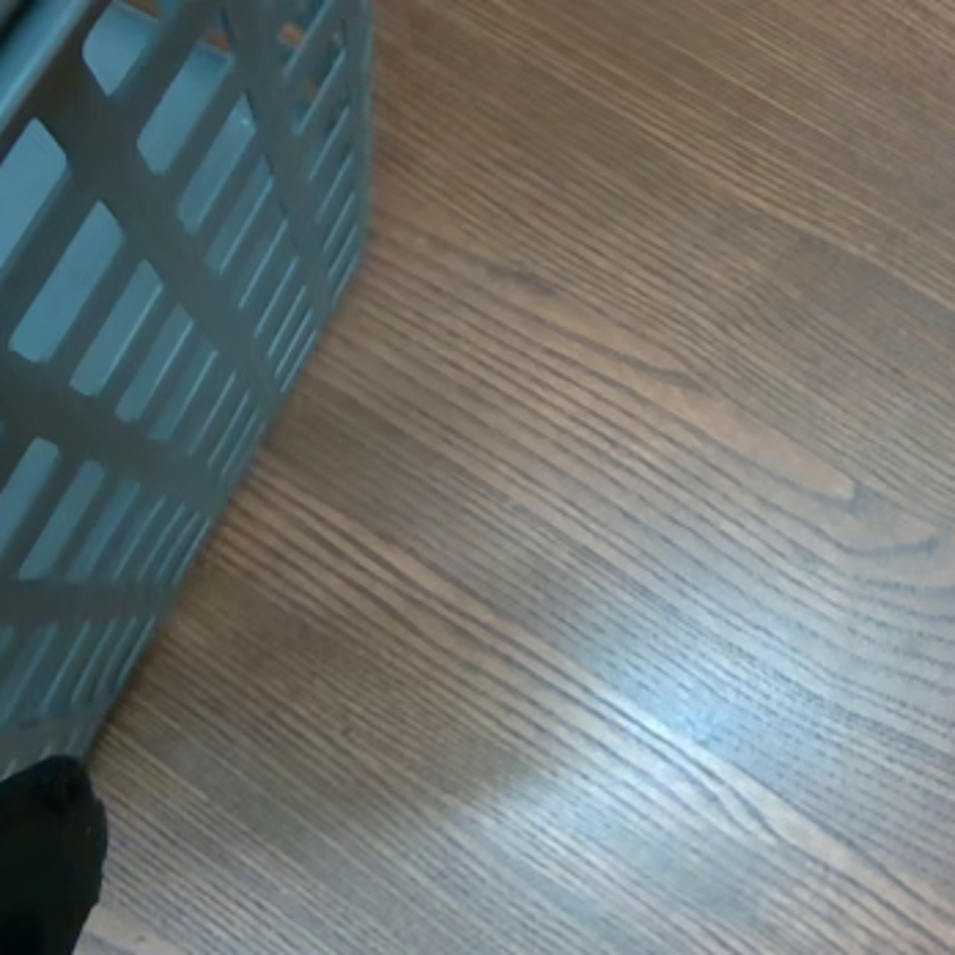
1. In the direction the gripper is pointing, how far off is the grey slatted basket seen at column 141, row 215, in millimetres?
79 millimetres ahead.
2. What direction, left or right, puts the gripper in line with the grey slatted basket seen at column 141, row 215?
The answer is left.
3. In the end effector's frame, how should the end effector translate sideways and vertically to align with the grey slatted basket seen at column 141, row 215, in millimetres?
Go 64 millimetres to the left and 50 millimetres up.
